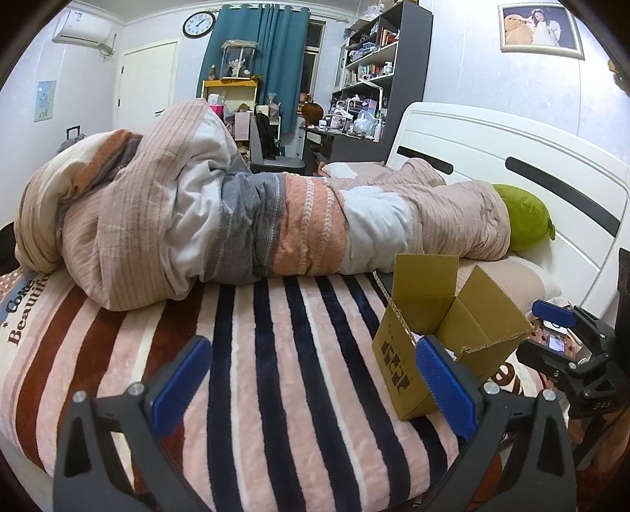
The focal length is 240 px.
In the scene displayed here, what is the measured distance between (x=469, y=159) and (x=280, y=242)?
95.6 cm

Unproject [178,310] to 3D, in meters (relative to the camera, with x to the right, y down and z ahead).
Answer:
(-0.255, 0.083, 0.397)

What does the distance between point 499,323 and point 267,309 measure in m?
0.404

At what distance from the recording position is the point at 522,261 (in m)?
0.533

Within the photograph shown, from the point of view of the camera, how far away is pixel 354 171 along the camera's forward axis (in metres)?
1.244

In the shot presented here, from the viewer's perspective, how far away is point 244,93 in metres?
2.215

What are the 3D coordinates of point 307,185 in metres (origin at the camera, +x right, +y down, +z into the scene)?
(-0.015, -0.166, 0.478)

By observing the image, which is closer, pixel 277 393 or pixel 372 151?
pixel 277 393

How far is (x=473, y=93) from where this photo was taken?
2.803ft

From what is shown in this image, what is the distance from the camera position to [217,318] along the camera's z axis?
407 mm

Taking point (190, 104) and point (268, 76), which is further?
point (268, 76)

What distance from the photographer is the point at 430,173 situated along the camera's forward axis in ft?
2.362

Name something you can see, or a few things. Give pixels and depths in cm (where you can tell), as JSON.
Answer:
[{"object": "green cushion", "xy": [526, 219]}, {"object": "striped blanket", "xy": [276, 355], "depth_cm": 36.6}, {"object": "rolled duvet", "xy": [236, 221], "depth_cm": 38.0}, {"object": "white headboard", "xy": [512, 150]}]

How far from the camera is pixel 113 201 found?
27.3cm

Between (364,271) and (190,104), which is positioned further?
(364,271)

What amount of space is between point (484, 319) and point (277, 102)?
9.673 ft

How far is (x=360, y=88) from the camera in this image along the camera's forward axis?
5.850 ft

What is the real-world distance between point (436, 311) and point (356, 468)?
0.289m
